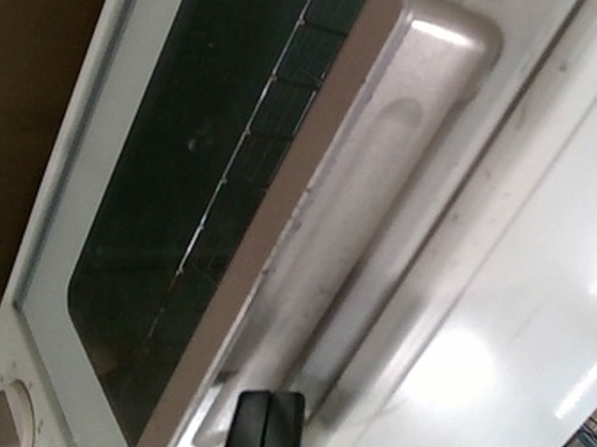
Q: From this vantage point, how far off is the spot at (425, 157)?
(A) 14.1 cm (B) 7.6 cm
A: (A)
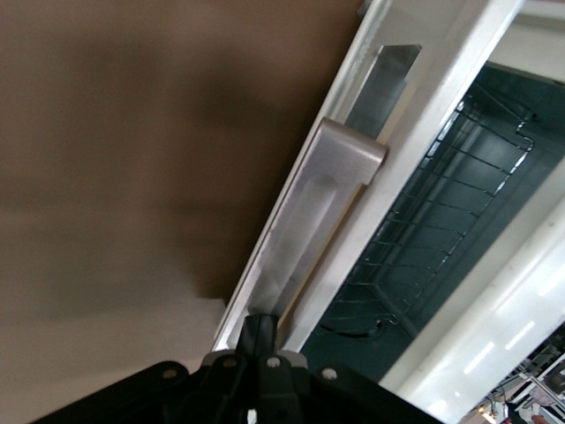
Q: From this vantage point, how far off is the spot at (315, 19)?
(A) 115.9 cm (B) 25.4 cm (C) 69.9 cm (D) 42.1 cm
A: (B)
